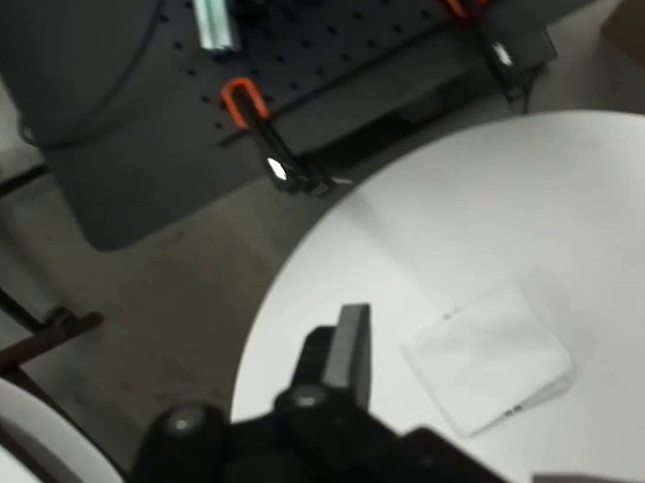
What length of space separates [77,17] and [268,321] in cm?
39.4

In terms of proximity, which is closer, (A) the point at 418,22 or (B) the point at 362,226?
(A) the point at 418,22

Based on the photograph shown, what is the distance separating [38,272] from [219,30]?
1.22 m

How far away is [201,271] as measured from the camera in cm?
154.6

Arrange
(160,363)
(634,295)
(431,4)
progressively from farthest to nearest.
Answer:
(160,363) → (634,295) → (431,4)

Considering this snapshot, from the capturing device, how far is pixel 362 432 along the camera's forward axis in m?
0.11

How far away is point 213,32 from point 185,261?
39.87 inches

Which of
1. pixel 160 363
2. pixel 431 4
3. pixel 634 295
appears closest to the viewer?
pixel 431 4

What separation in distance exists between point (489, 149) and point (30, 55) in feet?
1.57

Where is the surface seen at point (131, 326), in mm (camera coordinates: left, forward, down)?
(424, 1600, 195)

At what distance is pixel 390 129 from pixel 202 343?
2.099 feet

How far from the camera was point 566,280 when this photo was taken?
784mm

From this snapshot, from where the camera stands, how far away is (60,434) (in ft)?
4.06

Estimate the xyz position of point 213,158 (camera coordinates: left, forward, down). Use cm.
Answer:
(9.5, 62.3, -7.4)

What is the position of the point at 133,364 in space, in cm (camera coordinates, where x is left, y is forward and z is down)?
(42.3, 160.9, 28.2)

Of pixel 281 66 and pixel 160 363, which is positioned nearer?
pixel 281 66

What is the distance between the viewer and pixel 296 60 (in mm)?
593

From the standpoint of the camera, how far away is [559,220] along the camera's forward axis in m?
0.78

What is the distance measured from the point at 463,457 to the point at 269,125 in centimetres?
53.0

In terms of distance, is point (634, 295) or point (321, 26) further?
point (634, 295)

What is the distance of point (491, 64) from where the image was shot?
1.835 ft

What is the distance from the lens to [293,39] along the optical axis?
593 mm

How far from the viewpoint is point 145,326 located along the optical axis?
5.221 feet
